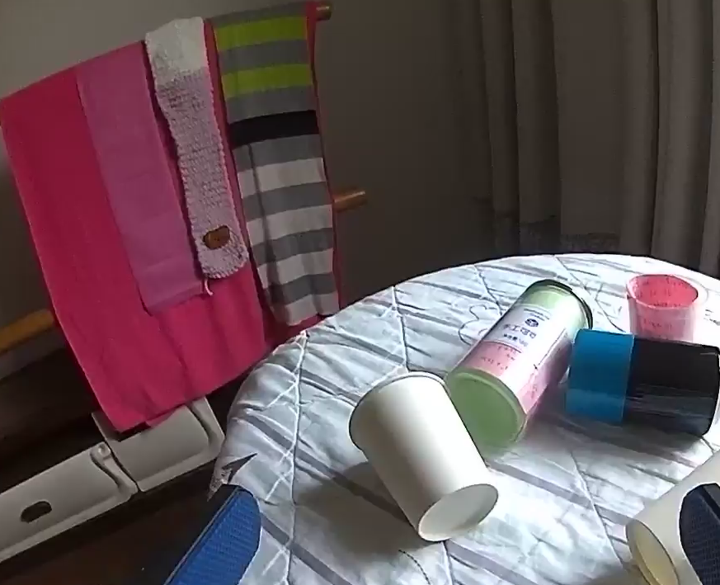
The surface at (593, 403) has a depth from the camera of 31.7 centimeters.
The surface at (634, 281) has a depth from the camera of 38.2 centimeters.
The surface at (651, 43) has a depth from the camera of 77.9 centimeters.
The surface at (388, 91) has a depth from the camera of 144.3 centimeters.
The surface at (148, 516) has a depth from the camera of 124.1 centimeters.
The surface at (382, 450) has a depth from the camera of 29.6 centimeters.
